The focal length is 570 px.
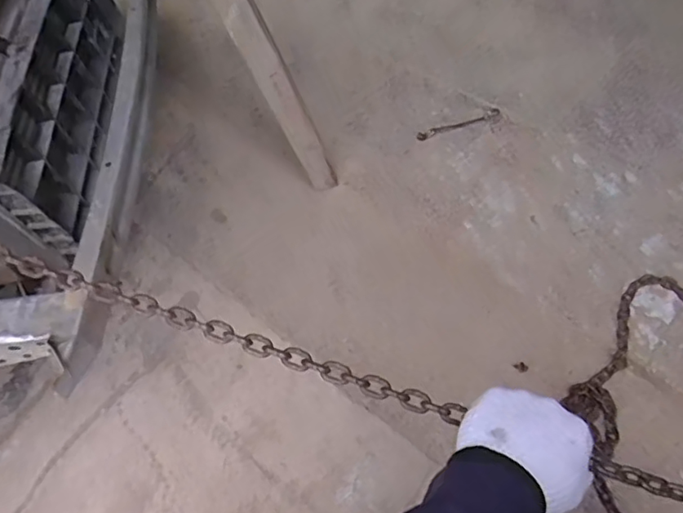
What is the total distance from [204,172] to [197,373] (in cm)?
45.9

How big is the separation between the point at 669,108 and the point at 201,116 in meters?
1.062

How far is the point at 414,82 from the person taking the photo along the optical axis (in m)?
1.347

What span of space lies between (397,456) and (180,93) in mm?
1012

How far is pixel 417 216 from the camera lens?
3.603 ft

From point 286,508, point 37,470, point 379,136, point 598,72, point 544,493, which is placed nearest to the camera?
point 544,493

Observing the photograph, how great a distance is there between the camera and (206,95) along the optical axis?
139.4 cm

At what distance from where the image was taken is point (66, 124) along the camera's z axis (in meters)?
0.955

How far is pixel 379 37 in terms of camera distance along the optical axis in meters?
1.488

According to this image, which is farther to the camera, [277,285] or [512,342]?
[277,285]

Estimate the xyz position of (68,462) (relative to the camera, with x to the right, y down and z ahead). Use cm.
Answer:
(-44.9, 34.1, 97.2)

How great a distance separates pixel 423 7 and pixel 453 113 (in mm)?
440

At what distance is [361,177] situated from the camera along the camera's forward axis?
3.845 ft

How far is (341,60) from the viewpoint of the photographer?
4.636 feet

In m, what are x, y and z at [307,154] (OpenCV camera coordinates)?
(-0.062, -0.188, 1.055)

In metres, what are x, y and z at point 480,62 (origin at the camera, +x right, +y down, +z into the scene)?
(0.334, -0.466, 1.343)

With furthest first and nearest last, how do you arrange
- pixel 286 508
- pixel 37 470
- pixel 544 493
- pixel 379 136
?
pixel 379 136
pixel 37 470
pixel 286 508
pixel 544 493

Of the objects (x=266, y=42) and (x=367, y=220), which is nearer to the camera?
(x=266, y=42)

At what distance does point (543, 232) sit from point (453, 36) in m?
0.658

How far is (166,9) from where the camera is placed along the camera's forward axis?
1499 mm

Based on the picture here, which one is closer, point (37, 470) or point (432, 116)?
point (37, 470)

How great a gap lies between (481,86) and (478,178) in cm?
29.9

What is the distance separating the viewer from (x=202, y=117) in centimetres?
134.7
